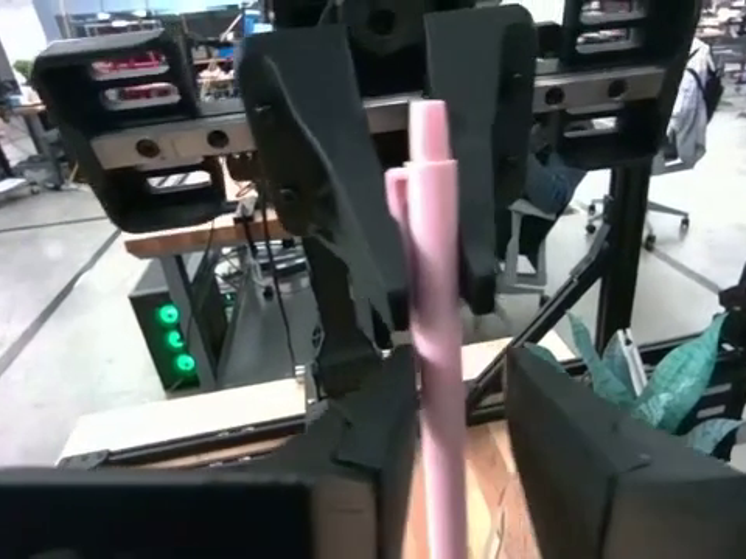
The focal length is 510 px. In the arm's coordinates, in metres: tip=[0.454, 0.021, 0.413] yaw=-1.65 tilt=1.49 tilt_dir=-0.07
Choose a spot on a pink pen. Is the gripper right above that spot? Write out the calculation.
Pink pen: pixel (437, 311)
Where the gripper would land: (469, 371)
Gap right in the image ≈ -0.006 m
Gap up in the image ≈ -0.002 m
Image right, in the arm's axes = (cos(yaw), sin(yaw)) = (cos(-1.65), sin(-1.65)) = (-0.079, -0.997)
Image up, in the arm's axes = (-sin(yaw), cos(yaw)) = (0.997, -0.079)
Move = gap right * image right + gap up * image up = -0.006 * (-0.079, -0.997) + (-0.002) * (0.997, -0.079) = (-0.002, 0.006) m
New position = tip + move = (0.454, 0.021) + (-0.002, 0.006) = (0.452, 0.027) m
Distance to move = sqrt((-0.002)^2 + 0.006^2) = 0.006 m
Lined up (within 0.02 m)? 0.006 < 0.02, so yes
